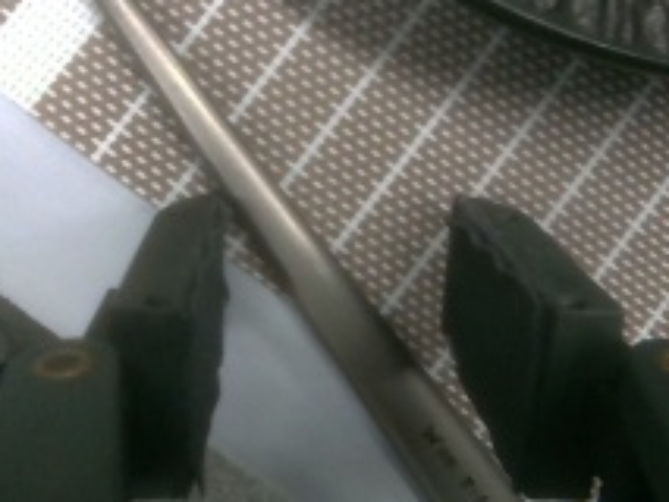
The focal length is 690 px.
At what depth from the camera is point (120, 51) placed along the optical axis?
102mm

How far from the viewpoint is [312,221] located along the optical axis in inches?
4.43

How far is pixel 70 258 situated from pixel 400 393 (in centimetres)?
5.8

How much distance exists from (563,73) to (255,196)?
0.055 metres

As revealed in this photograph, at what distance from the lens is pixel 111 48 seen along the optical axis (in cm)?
10.2

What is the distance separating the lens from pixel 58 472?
52mm

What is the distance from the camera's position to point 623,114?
0.118 m

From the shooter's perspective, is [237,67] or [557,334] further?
[237,67]

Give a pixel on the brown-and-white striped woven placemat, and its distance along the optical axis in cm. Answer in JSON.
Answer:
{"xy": [554, 139], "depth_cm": 11.7}

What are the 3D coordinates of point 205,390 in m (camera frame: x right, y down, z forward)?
(-0.014, 0.015, 0.076)

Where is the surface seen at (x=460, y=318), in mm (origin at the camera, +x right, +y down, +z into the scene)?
(16, 9, 93)

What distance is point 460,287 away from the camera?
9.2cm

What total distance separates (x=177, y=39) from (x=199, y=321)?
5.2 cm

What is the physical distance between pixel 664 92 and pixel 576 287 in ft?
0.201

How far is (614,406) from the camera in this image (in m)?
0.073

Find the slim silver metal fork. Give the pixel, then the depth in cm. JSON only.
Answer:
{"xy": [240, 186], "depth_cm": 10.7}

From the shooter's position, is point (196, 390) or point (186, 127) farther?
point (186, 127)

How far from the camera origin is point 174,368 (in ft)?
0.220
